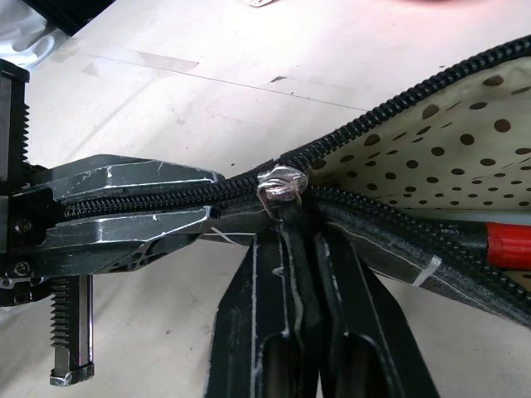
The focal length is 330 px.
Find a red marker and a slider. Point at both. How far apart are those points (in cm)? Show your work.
Red marker: at (508, 246), depth ~ 10.7 cm
Slider: at (280, 180), depth ~ 7.2 cm
Offset across the image ~ 8.0 cm
Depth offset = 10.7 - 7.2 = 3.5 cm
Total distance = sqrt(offset across the image**2 + depth offset**2) = sqrt(8.0**2 + 3.5**2) = 8.7 cm
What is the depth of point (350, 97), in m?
0.243
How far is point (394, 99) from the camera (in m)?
0.069
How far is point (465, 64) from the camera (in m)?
0.064
